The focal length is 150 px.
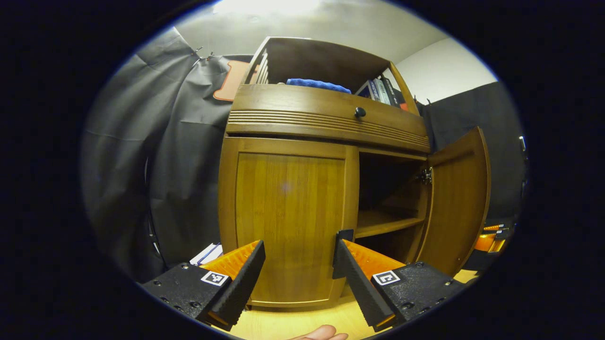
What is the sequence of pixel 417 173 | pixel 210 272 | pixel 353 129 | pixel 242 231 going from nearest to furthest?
pixel 210 272 → pixel 242 231 → pixel 353 129 → pixel 417 173

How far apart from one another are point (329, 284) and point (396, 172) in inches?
18.43

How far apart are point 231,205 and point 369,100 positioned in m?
0.41

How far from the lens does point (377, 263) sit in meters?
0.09

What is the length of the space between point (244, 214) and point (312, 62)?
715mm

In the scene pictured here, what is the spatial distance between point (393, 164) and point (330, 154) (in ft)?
1.12

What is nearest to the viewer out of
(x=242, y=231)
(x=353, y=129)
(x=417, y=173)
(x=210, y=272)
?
(x=210, y=272)

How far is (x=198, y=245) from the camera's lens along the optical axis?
47.0cm

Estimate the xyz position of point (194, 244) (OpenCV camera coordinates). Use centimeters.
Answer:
(-46.3, 35.3, 45.5)

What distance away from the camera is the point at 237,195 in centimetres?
24.4

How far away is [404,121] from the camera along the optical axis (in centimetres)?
32.5

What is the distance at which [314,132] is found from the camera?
277mm

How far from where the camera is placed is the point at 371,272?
0.261 feet

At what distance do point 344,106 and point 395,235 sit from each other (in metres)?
0.52

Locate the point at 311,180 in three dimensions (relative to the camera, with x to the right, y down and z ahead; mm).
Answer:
(17, 17, 271)

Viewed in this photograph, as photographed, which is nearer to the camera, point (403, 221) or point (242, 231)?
point (242, 231)

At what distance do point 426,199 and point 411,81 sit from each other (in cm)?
145.6

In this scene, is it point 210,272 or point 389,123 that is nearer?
point 210,272

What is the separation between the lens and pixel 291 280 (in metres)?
0.24

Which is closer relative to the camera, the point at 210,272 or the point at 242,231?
the point at 210,272

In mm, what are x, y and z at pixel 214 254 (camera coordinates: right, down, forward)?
(-230, 245, 293)

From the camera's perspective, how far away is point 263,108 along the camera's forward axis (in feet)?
0.89

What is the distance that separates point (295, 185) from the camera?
0.872 feet
